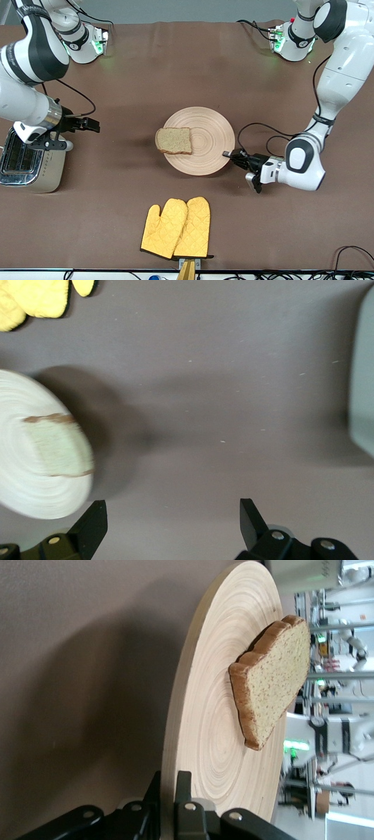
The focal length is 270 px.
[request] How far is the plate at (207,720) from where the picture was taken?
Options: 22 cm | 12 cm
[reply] 22 cm
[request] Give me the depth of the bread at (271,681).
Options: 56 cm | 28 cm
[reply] 28 cm
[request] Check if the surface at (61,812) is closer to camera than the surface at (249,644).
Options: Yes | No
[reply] Yes
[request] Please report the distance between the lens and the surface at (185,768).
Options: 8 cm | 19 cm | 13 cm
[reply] 19 cm
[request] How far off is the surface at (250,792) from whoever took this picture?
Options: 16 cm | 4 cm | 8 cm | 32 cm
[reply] 32 cm
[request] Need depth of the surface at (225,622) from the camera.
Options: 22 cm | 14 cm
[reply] 22 cm
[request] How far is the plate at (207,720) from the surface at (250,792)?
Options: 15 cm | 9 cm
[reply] 15 cm
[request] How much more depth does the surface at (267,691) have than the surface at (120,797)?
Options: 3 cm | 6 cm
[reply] 6 cm
